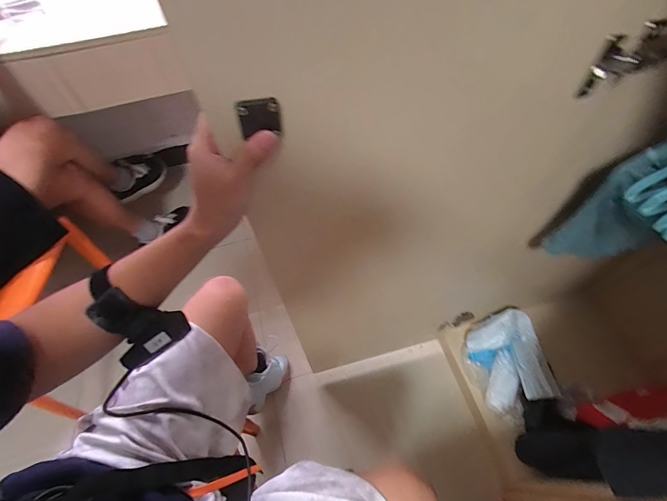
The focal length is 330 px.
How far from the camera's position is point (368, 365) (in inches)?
40.51

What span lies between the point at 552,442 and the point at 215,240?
0.79 meters

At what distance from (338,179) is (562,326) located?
2.880 feet

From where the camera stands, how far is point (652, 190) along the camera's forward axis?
1.380ft

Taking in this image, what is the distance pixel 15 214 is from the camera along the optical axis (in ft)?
2.60

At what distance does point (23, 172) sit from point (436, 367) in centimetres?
121.1

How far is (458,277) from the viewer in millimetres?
851

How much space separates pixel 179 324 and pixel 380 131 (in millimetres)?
344

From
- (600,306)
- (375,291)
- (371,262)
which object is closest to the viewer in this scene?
(371,262)

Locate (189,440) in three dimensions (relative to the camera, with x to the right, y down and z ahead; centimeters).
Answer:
(-21.9, 29.0, 50.1)

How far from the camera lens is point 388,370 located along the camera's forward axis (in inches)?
40.86

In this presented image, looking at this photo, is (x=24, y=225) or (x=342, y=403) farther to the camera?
(x=342, y=403)

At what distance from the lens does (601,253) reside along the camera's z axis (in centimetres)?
62.8

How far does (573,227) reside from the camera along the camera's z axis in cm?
53.2

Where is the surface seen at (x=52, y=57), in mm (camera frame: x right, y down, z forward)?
(-668, -460, 783)

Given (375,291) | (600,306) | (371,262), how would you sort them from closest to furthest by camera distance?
(371,262) → (375,291) → (600,306)

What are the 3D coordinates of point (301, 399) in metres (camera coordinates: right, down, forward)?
(-0.100, 0.463, 1.025)

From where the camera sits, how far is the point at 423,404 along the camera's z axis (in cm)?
99.3

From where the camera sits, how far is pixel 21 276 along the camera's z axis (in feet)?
2.57

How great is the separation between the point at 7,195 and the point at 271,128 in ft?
2.82

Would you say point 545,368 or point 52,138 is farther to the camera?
point 545,368

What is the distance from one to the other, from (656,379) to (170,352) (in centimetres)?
111.2

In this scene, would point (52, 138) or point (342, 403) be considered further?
point (342, 403)
